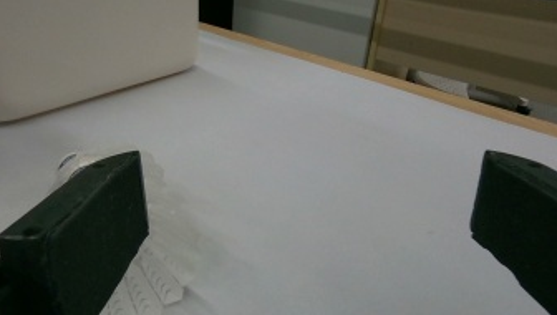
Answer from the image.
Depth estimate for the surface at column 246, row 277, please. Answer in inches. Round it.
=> 7 in
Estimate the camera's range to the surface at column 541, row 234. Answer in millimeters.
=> 74 mm
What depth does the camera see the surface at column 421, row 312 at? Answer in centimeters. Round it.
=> 18 cm
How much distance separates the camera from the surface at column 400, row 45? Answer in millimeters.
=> 1424 mm
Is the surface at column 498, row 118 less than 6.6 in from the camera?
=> no
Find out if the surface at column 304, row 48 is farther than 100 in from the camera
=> no
